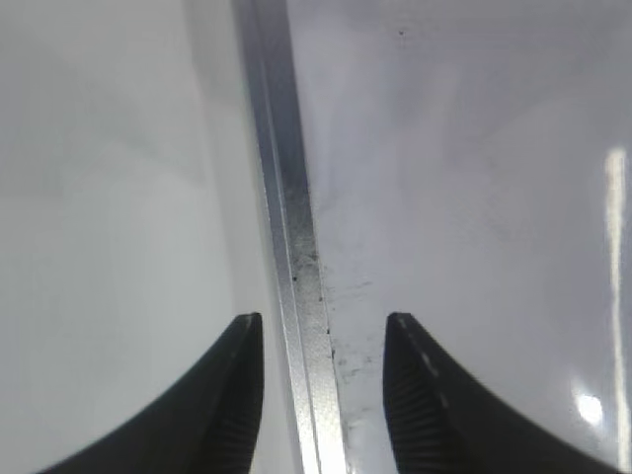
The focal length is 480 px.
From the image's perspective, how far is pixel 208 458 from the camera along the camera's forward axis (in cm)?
6.5

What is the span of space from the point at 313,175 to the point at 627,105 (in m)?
0.126

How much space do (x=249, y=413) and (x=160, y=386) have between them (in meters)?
0.088

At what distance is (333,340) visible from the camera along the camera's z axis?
18.0cm

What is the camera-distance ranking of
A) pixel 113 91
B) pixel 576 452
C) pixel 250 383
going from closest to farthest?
pixel 576 452 < pixel 250 383 < pixel 113 91

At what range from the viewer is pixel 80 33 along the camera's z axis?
15.2 centimetres

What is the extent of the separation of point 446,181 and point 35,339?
15.3 centimetres

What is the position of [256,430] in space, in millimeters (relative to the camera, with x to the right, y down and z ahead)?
(-13, 46, 108)

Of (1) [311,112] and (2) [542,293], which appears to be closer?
(1) [311,112]

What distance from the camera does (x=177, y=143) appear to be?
16.3 cm

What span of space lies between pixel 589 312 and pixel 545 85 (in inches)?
3.67

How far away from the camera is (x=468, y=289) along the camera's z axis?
18.8cm

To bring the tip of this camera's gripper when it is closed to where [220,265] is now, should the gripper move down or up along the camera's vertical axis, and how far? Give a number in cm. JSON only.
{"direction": "up", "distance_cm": 2.0}

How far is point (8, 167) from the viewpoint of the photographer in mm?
154

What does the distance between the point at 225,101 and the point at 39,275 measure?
8.4 centimetres

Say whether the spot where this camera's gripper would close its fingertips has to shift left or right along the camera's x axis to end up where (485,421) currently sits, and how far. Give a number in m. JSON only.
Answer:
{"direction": "right", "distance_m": 0.023}

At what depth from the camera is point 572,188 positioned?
0.190m

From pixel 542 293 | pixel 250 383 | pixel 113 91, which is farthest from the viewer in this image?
pixel 542 293

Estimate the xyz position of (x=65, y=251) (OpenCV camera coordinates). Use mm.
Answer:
(-82, 10, 161)

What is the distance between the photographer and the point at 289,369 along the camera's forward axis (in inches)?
7.08

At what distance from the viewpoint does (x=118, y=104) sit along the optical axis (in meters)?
0.158

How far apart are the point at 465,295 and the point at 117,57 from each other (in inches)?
5.86

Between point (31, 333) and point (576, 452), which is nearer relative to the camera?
point (576, 452)

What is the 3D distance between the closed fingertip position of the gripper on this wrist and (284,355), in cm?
6.4

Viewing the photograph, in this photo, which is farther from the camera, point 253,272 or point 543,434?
point 253,272

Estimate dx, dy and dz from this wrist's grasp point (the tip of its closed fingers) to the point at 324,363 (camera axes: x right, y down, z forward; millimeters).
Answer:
(0, 18, 61)

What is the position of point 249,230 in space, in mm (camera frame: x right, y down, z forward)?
(-24, 4, 171)
